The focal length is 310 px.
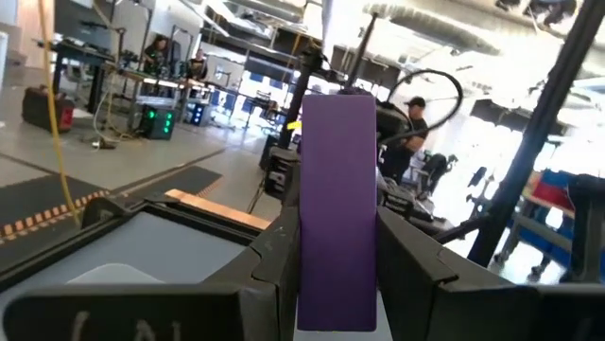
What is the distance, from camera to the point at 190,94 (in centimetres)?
527.3

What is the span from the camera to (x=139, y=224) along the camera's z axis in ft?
1.997

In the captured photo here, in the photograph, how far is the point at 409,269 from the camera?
70 mm

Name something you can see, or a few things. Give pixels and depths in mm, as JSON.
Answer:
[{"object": "purple bar", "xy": [337, 208], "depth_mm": 105}]

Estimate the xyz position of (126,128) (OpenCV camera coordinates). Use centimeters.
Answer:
(-246.8, -62.3, 419.7)

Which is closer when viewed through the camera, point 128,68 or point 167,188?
point 167,188

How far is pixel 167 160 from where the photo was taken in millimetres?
3666

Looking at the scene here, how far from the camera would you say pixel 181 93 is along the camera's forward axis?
5133 mm

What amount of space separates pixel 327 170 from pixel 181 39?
5692 millimetres

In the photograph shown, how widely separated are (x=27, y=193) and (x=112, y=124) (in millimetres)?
2267

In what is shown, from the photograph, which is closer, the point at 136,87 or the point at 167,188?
the point at 167,188

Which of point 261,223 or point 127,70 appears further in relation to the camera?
point 127,70

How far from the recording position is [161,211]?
66.7 centimetres

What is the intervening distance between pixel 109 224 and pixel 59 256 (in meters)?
0.111

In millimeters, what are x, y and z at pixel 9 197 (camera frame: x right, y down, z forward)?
(-1912, 155, 1965)

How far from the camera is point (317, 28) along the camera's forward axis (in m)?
4.885

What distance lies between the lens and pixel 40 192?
6.983ft

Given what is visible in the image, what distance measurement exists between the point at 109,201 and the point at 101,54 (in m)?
4.133
